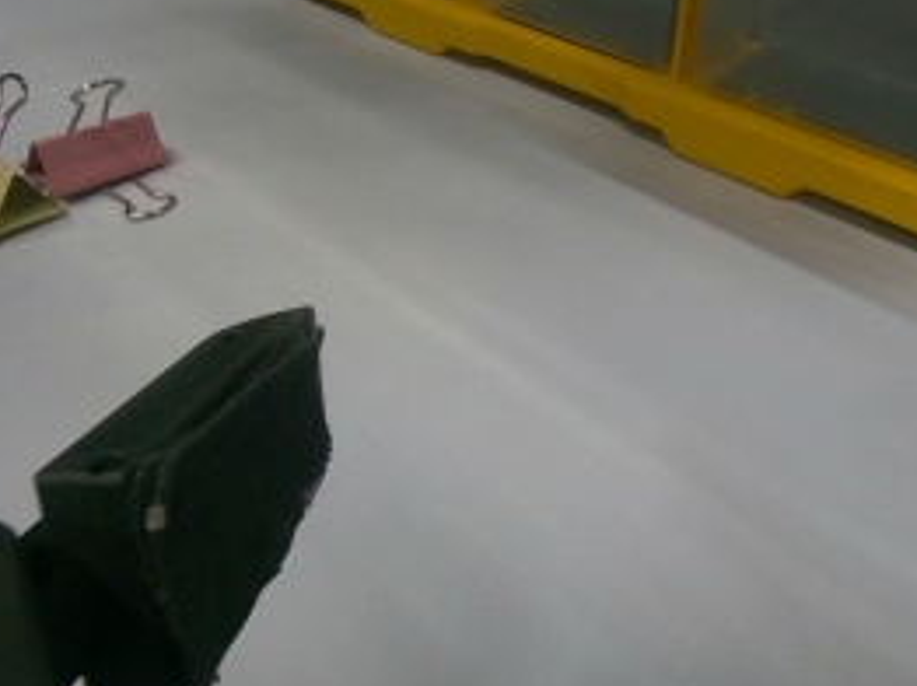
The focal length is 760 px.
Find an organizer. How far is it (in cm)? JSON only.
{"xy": [834, 57], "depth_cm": 26.5}
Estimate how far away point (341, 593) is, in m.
0.170
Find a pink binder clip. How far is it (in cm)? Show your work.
Position in the image: (103, 155)
Edges: (71, 123), (173, 208)
Apparent span = sqrt((173 - 71)**2 + (208 - 123)**2) = 133 px
True span ~ 4.7 cm
Distance = focal length * true span / apparent span = 760 * 4.7 / 133 = 26.9 cm
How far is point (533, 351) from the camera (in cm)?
22.7
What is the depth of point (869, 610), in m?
0.170
